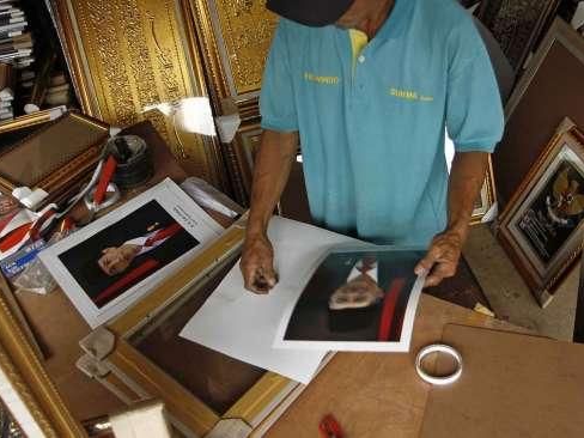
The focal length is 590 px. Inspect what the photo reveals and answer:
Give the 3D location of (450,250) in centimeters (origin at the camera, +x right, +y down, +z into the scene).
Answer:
(32, 6, 118)

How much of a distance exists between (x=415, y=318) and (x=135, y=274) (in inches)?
26.2

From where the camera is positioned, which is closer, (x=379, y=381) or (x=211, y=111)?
(x=379, y=381)

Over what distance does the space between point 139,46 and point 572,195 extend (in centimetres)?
182

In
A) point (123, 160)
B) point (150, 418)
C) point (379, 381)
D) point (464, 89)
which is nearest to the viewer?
point (150, 418)

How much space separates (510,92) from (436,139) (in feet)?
5.07

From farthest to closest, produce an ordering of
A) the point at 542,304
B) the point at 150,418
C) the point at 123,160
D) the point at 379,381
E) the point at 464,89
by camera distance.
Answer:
the point at 542,304
the point at 123,160
the point at 464,89
the point at 379,381
the point at 150,418

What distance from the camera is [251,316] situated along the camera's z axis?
1154mm

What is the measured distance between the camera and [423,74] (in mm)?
1294

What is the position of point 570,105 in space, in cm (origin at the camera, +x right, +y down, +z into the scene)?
(113, -46, 236)

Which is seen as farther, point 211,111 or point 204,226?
point 211,111

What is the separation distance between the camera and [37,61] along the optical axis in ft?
8.31

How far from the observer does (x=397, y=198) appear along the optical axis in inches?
62.3

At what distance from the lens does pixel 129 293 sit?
4.43 feet

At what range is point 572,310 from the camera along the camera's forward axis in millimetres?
2434

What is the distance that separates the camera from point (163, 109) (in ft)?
8.06

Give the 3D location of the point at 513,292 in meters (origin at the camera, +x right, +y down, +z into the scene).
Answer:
(0.97, 0.32, 2.54)

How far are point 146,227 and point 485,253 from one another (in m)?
1.77

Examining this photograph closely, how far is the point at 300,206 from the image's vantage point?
255 centimetres

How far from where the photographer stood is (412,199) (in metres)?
1.59

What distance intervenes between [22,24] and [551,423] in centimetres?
235

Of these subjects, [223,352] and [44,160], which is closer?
[223,352]

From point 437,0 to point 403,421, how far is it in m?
0.86
